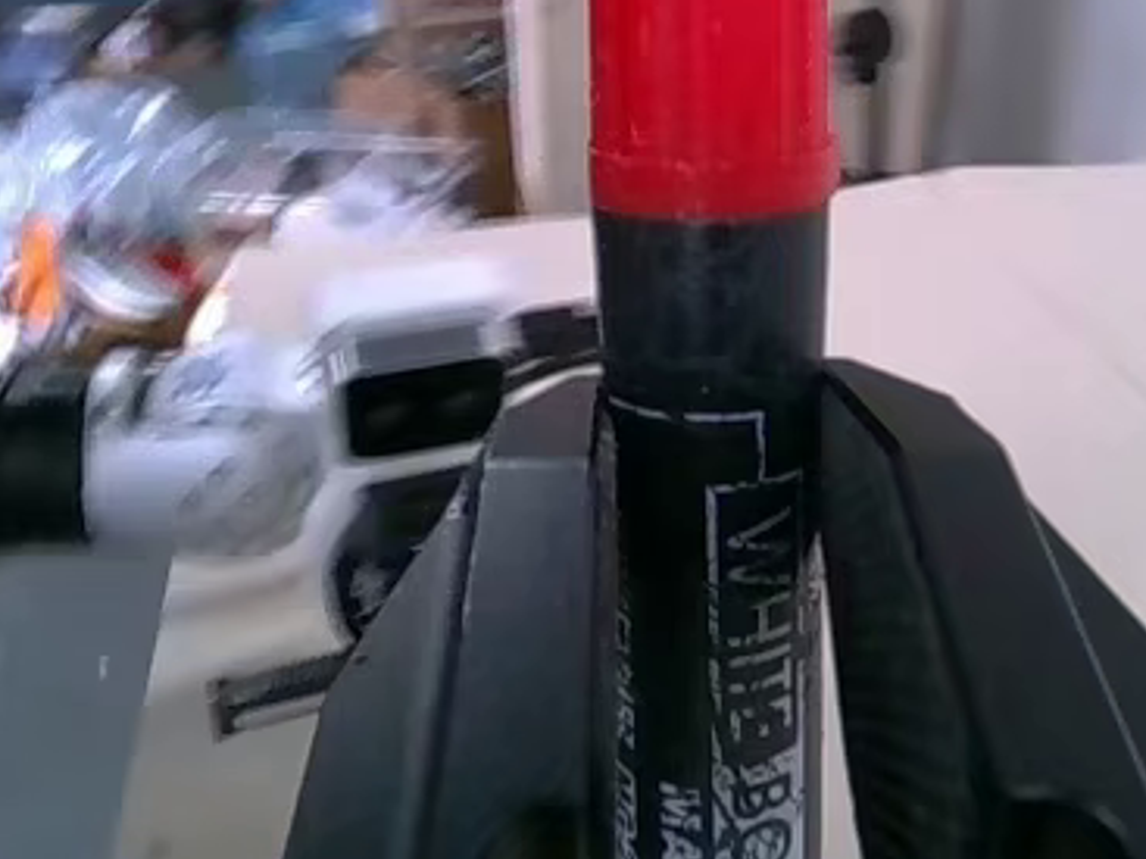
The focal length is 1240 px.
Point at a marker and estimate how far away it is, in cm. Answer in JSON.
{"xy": [710, 148], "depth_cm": 8.4}
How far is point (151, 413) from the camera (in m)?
0.33
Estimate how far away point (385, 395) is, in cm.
28.6
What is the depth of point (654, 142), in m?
0.08
